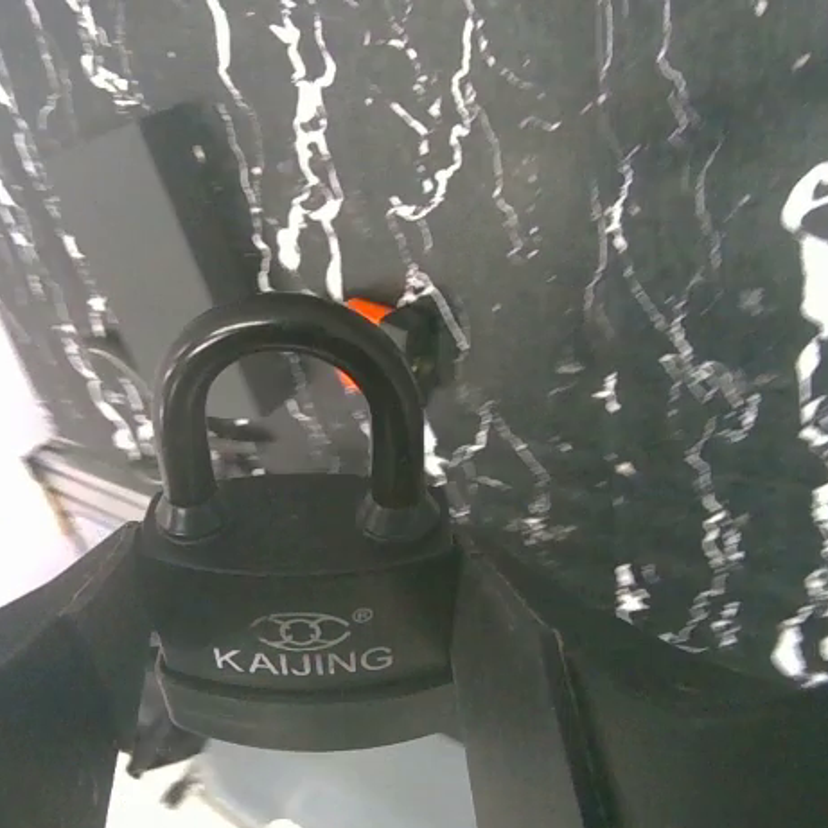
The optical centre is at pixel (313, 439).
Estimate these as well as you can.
(1) What is the position of the black padlock in meters, measured from the camera along the axes x right, y down, z forward?
Solution: [-0.002, 0.021, 0.131]
(2) Measured from the camera, what are the coordinates of the shackle along x right, y down, z forward? Please use meters.
Solution: [-0.006, -0.018, 0.117]
